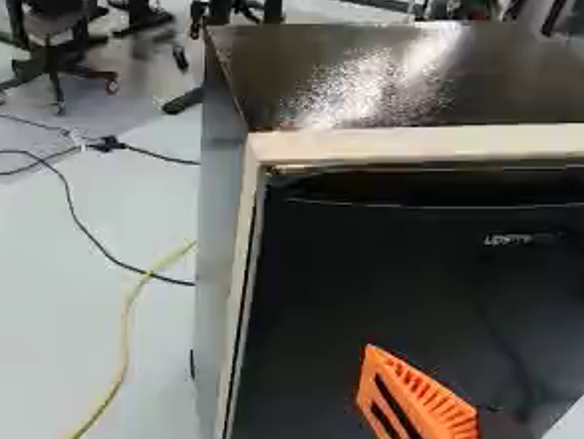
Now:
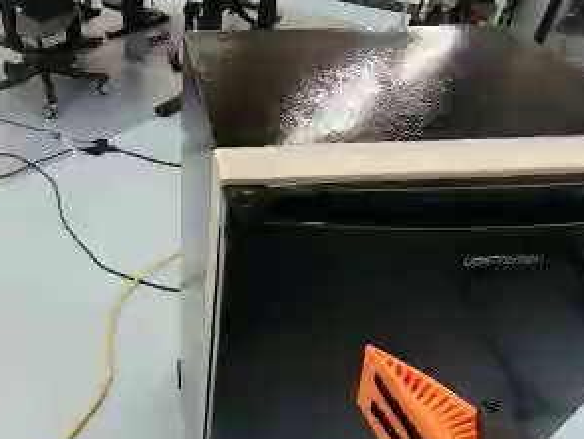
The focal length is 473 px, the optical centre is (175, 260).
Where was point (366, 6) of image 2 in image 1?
[369, 7]
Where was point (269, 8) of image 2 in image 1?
[274, 8]
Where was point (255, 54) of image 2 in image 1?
[276, 45]
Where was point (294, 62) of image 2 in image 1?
[316, 53]
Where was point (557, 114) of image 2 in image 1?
[567, 103]
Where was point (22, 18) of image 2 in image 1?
[30, 17]
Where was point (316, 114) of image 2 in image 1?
[339, 101]
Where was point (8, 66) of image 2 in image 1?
[16, 64]
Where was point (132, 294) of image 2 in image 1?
[144, 288]
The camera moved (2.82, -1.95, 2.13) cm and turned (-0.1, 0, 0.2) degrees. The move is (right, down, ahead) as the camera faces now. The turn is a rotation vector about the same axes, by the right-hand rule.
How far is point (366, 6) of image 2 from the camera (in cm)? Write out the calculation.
Match in image 1: (369, 7)
Lens distortion: small
Without the rotation = (369, 7) rotated by (0.1, 0, -0.2) degrees = (368, 5)
Parallax in x = 368 - 366 = 2 px, too small to triangulate
Estimated depth ≈ 363.2 cm
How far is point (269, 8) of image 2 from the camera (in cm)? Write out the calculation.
Match in image 1: (274, 8)
Lens distortion: small
Without the rotation = (274, 8) rotated by (0.1, 0, -0.2) degrees = (273, 7)
Parallax in x = 273 - 269 = 4 px, too small to triangulate
Estimated depth ≈ 257.9 cm
